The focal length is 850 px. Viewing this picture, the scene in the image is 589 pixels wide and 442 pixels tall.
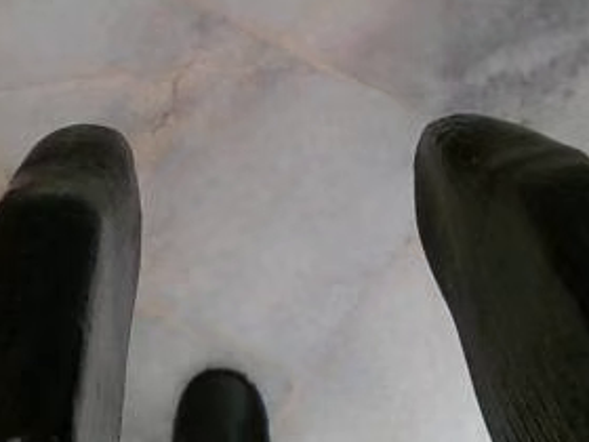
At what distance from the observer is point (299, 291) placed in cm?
67.1

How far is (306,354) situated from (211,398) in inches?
3.09

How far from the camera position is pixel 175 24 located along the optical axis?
2.266 ft

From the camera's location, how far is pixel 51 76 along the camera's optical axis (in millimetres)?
683

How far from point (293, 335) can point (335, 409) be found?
61 mm

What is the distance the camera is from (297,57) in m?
0.691

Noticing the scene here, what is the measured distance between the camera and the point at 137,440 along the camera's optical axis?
2.159 ft

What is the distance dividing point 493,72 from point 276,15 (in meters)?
0.179

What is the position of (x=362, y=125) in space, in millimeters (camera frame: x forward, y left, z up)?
(687, -53, 77)

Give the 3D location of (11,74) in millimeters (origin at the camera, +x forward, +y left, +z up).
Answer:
(683, 237, 121)

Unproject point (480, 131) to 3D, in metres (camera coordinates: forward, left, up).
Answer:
(0.097, -0.020, 0.010)

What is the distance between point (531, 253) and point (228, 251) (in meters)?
0.603

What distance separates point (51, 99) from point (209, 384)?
0.852 ft

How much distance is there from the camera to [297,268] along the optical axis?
673 millimetres

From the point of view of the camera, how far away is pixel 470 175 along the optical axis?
89mm

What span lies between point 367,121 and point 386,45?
0.065m

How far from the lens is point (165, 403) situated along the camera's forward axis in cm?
66.1

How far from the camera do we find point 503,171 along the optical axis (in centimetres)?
8.4
